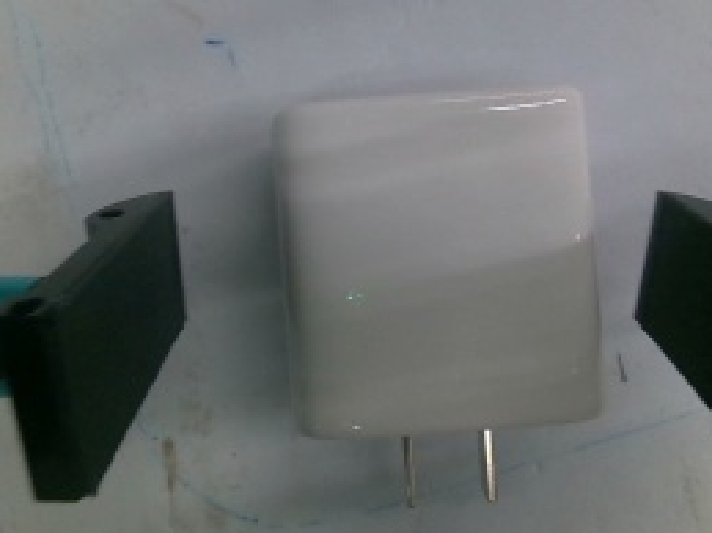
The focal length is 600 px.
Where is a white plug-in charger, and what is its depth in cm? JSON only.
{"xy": [435, 199], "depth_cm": 8.6}
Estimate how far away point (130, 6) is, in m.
0.112
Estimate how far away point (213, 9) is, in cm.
11.1
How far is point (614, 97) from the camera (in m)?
0.110
